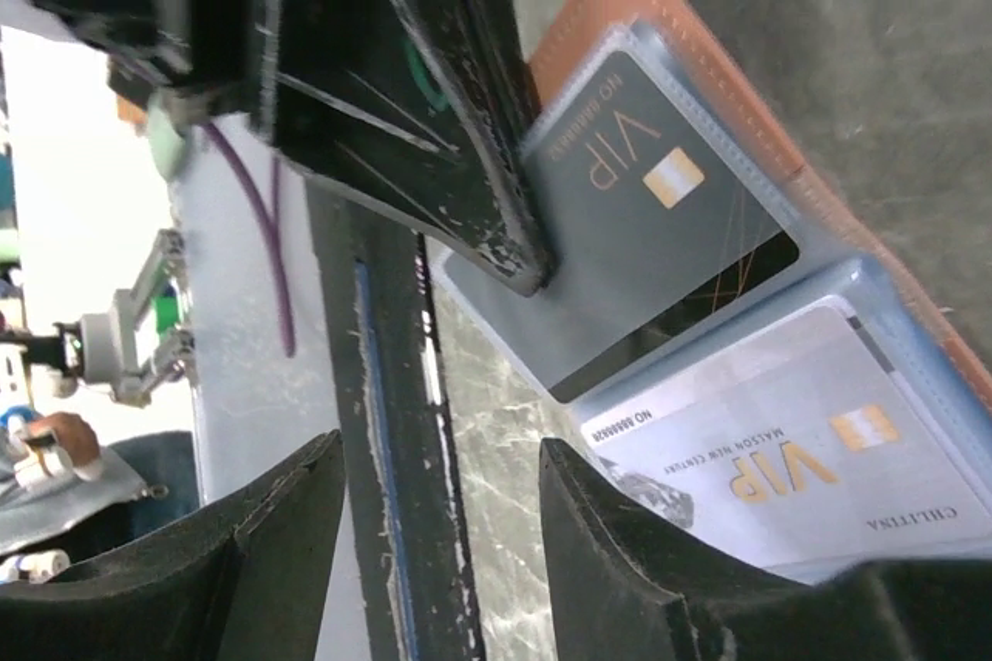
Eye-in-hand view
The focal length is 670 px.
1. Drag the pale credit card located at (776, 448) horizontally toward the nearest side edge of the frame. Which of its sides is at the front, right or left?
right
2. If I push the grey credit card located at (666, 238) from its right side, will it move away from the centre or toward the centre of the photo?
toward the centre
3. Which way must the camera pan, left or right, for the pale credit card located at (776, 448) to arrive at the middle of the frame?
right
